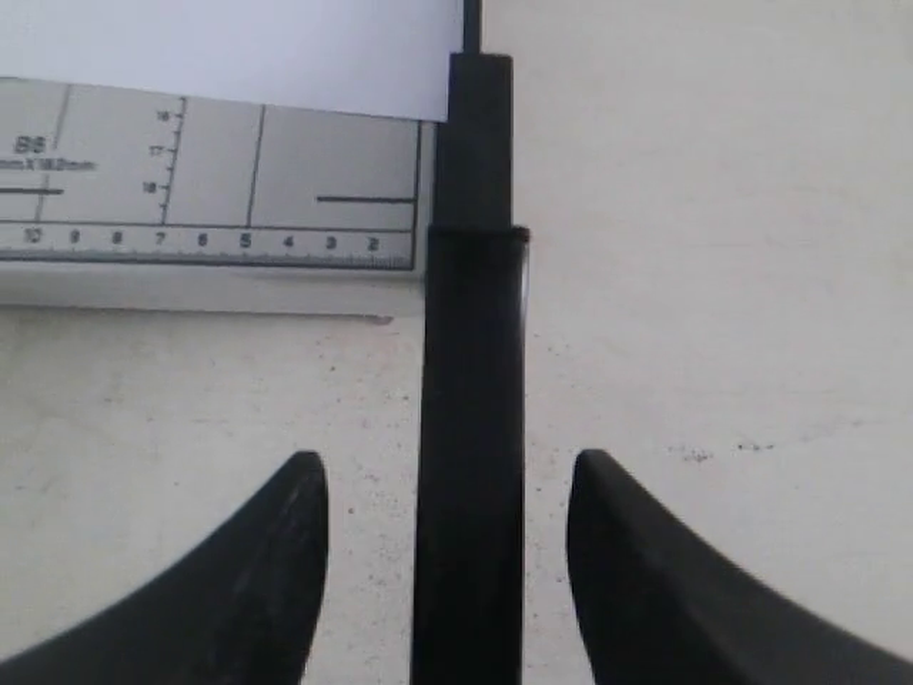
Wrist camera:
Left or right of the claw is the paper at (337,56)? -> left
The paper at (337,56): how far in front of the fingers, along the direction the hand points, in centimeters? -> ~9.6 cm
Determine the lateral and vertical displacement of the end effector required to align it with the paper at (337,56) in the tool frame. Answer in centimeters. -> 2.9 cm to the left, then 7.0 cm up
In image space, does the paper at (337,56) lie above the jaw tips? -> yes
